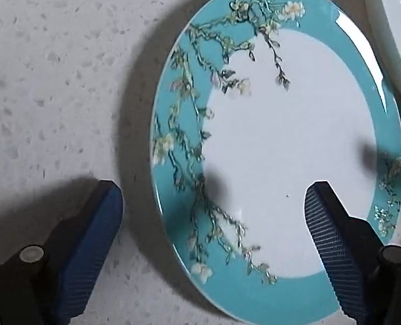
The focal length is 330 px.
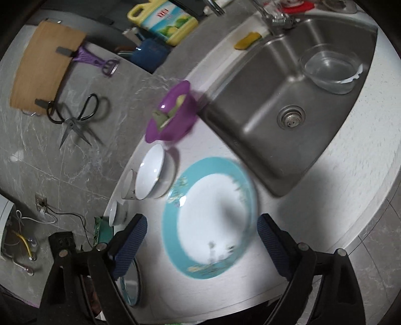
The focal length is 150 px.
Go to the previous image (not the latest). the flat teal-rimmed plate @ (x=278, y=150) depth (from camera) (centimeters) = 16.4
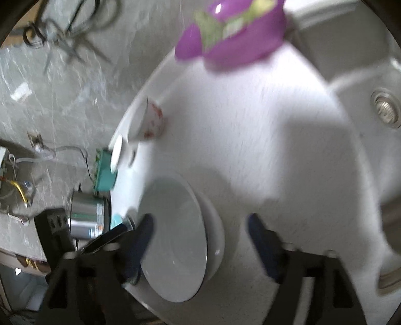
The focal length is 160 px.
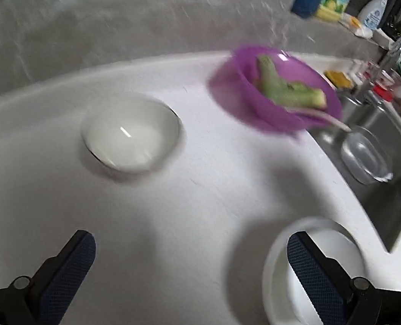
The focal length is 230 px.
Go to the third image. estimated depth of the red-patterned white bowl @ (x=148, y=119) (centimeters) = 31.3
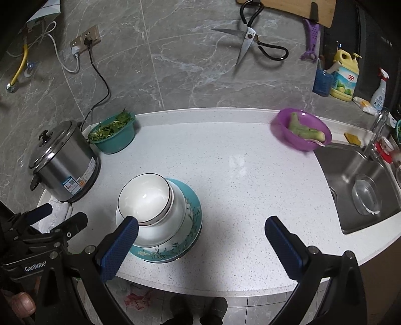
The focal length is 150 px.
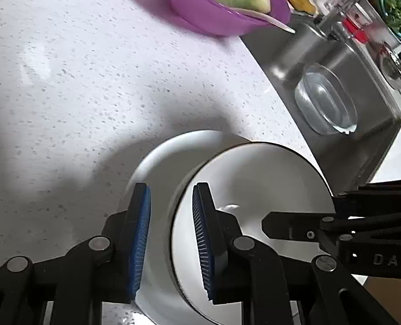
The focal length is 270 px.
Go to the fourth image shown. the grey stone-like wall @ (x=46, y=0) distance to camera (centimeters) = 17.0
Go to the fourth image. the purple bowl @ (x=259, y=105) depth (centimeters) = 35.5
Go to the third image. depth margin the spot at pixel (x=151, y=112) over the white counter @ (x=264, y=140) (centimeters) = 15.0
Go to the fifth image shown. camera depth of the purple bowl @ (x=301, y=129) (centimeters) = 44.3
